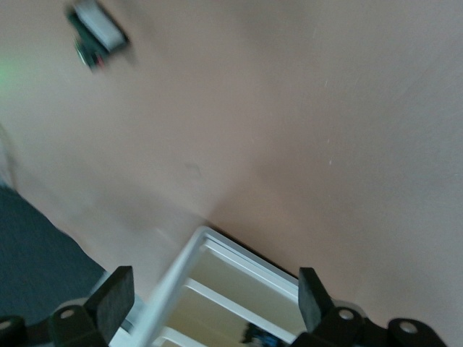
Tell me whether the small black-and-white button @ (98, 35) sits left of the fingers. Yep.
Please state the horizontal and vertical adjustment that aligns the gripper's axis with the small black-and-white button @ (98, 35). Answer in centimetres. The gripper should go 11.7 cm left and 18.5 cm up.
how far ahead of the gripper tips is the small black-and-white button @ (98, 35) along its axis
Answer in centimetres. Something like 11.3 cm.
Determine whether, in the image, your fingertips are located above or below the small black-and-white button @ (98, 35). The fingertips appear below the small black-and-white button @ (98, 35) in the image.
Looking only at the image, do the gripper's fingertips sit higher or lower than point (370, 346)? In the image, the gripper's fingertips appear higher than point (370, 346).
